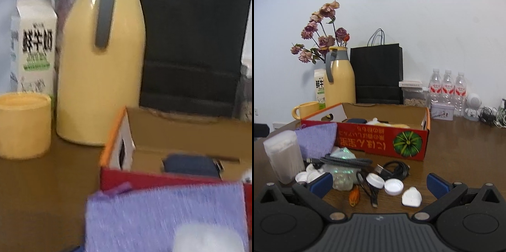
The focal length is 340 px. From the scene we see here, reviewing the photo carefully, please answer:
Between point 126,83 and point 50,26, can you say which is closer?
point 126,83

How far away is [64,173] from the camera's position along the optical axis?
0.451 m

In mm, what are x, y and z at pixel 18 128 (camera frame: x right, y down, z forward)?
(-153, 0, 468)

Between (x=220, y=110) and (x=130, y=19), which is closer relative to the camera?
(x=130, y=19)

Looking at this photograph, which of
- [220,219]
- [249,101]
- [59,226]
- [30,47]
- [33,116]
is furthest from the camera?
[249,101]

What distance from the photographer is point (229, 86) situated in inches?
25.27

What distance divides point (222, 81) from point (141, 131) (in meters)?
0.222

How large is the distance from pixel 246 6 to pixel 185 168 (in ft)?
1.206

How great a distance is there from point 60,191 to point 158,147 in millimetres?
186

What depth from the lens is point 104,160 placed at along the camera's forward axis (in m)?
0.318

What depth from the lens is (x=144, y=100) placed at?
672 mm

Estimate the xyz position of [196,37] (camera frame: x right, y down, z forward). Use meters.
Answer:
(0.130, -0.171, 0.631)

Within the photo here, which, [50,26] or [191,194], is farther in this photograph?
[50,26]

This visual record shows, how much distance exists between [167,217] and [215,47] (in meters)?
0.440

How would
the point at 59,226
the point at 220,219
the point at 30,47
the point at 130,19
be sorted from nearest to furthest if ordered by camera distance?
the point at 220,219, the point at 59,226, the point at 130,19, the point at 30,47

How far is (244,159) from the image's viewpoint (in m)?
0.522

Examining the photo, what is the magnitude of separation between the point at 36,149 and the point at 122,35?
8.26 inches

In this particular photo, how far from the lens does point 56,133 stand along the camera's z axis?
1.927ft

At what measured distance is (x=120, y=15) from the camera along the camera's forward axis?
501 millimetres

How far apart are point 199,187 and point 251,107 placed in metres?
0.402

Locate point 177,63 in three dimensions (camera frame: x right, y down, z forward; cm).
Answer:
(9.6, -12.2, 64.9)

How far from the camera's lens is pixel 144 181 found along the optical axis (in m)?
0.302

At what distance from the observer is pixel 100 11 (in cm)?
45.6
